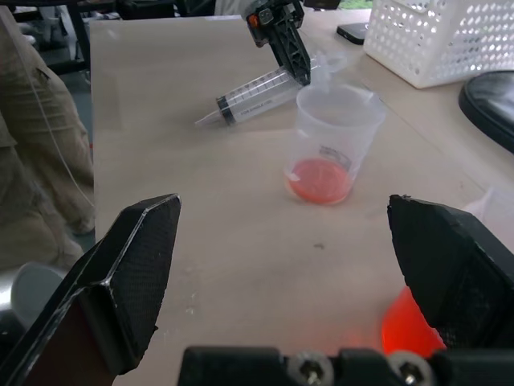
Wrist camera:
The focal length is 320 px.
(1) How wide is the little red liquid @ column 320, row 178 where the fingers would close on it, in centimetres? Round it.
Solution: 6
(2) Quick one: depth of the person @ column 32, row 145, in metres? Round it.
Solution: 0.80
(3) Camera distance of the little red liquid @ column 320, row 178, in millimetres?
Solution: 289
